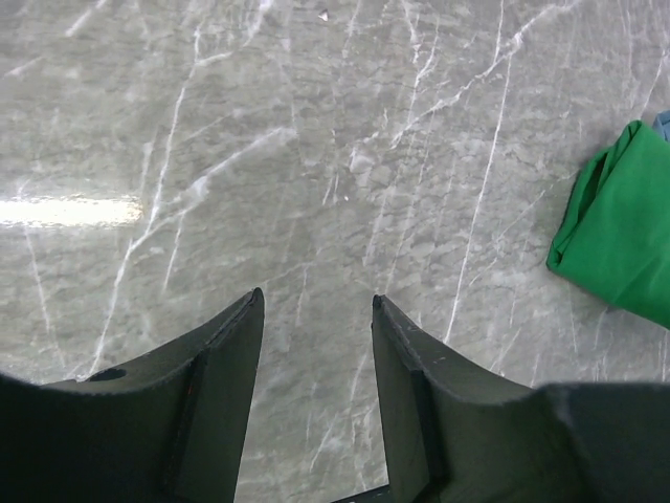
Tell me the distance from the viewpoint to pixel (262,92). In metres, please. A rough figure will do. About 0.33 metres.
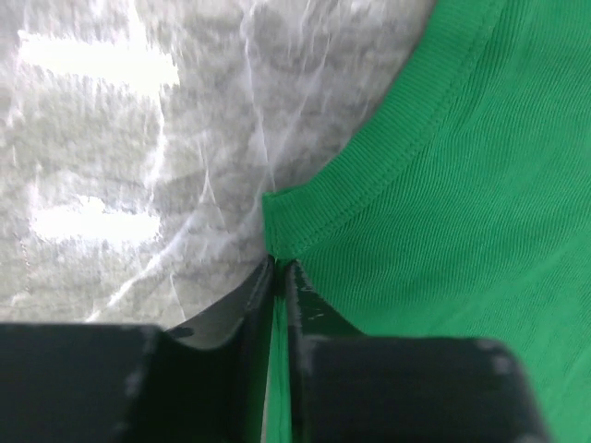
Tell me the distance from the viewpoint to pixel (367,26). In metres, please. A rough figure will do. About 0.13 metres.
